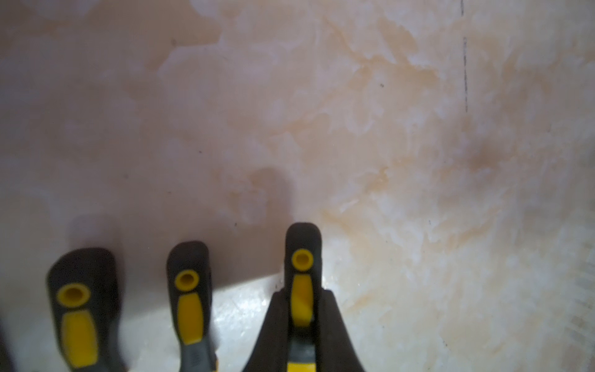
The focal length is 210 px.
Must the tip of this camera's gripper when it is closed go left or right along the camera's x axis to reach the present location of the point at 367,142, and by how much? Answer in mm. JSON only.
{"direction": "right", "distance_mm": 38}

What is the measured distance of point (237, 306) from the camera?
0.344ft

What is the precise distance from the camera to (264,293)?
0.109 meters

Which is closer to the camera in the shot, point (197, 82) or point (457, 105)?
point (197, 82)

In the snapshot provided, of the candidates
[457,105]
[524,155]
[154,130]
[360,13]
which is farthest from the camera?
[524,155]

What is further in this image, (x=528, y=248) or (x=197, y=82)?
(x=528, y=248)

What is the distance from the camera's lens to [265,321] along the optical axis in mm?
73

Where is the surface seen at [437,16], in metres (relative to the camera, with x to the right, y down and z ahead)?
(0.079, -0.090, 0.120)

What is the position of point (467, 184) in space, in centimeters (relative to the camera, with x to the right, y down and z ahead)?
(12.1, 0.0, 15.0)

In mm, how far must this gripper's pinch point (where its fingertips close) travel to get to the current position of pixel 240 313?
34

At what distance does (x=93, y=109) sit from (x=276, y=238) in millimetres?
88

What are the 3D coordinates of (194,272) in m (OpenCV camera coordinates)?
(-0.042, 0.033, 0.082)

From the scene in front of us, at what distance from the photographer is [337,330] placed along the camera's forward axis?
69 mm

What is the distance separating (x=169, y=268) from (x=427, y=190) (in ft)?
0.488

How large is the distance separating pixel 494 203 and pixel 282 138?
17.7 centimetres

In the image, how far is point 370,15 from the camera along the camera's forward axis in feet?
0.349

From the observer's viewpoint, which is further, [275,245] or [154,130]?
[275,245]

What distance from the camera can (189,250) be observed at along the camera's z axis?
8.4 centimetres

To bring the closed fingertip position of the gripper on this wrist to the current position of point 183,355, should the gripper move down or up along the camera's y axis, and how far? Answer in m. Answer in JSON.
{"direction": "down", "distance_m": 0.018}

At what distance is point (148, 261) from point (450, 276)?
196 mm

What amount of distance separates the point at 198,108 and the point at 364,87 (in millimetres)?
82

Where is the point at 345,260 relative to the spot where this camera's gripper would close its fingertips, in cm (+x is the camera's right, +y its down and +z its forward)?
(2.7, -0.8, 2.8)

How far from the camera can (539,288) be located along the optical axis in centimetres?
21.0

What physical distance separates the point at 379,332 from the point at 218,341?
4.11 inches

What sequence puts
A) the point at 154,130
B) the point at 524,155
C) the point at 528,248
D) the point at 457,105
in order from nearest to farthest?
the point at 154,130 < the point at 457,105 < the point at 524,155 < the point at 528,248

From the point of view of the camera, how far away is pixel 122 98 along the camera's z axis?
7.8cm

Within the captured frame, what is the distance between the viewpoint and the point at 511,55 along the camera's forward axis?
0.145 meters
